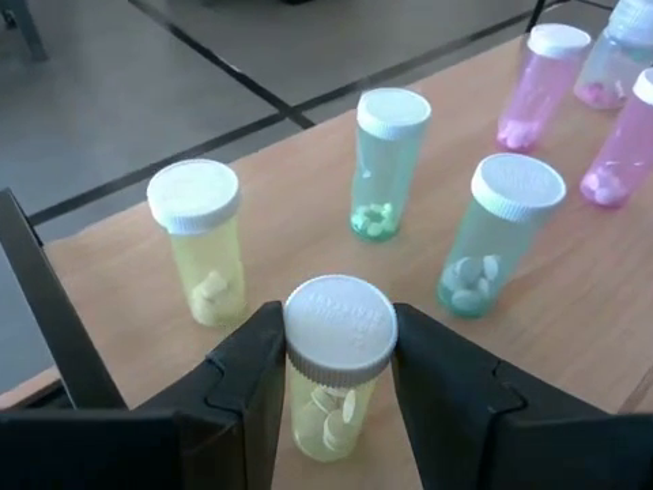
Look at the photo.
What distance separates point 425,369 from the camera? The camera is 8.3 centimeters from point 425,369.
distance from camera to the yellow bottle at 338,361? That's 9.1 centimeters.
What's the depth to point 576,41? I'd estimate 21.9 centimeters.
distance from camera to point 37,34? Roughly 233.5 centimeters from the viewpoint.
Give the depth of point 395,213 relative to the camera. Around 19.9 centimeters.
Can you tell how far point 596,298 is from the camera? Approximately 18.7 centimeters.
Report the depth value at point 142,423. Roughly 3.3 centimeters from the viewpoint.
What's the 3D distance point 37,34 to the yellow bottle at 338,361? Straight line: 299.7 centimeters.
